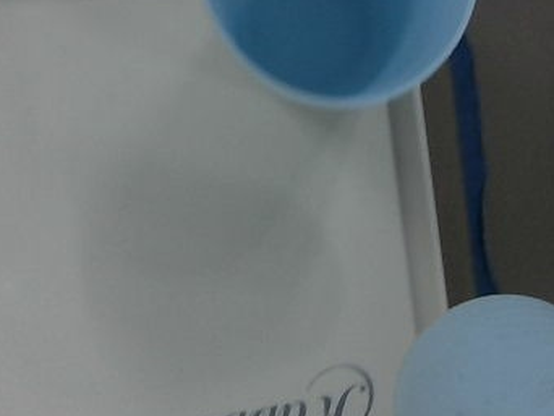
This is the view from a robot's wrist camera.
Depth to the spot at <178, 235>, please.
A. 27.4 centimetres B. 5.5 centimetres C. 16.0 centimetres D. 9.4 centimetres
A
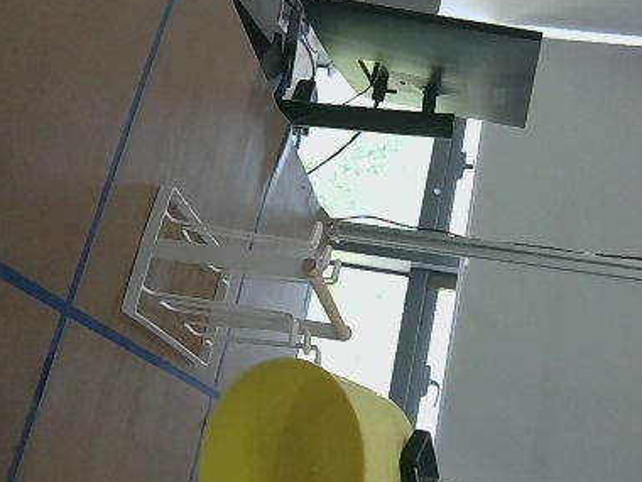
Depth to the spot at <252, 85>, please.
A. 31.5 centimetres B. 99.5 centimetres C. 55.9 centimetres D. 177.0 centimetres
B
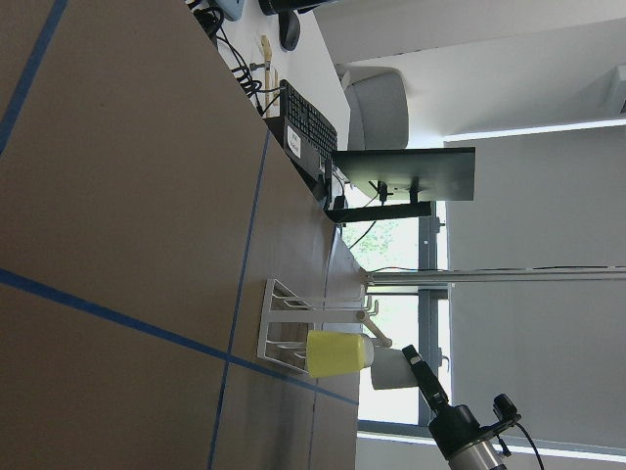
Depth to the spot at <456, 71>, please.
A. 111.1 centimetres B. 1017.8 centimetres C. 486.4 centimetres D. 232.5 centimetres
D
